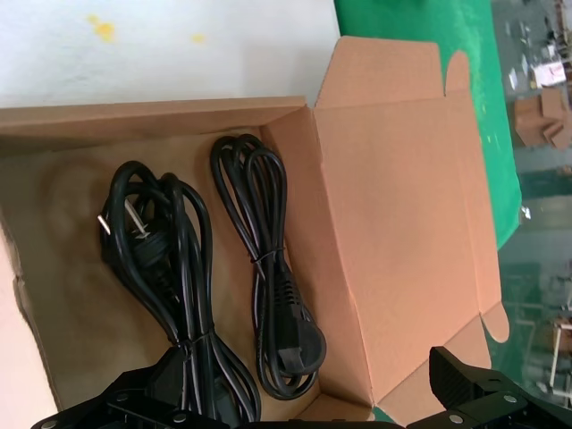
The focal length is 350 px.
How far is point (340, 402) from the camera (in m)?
0.281
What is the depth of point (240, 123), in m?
0.240
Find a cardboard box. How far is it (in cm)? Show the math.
Pixel: (542, 116)
Endpoints: (543, 88), (543, 144)
Span in pixels = 144 - 88 = 56 px
Real span ≈ 53.9 cm
Depth = focal length · real span / span in pixels = 350 · 53.9 / 56 = 336.9 cm
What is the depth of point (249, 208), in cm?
23.8
